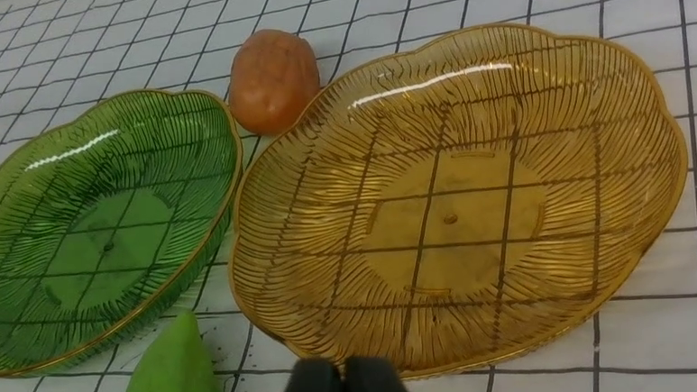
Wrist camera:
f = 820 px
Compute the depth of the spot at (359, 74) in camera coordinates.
54.0 centimeters
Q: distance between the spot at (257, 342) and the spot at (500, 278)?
14.2 centimeters
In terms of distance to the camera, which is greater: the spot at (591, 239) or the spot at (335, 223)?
the spot at (335, 223)
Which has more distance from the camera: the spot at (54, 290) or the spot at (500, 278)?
the spot at (54, 290)
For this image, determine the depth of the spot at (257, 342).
46.5 centimeters
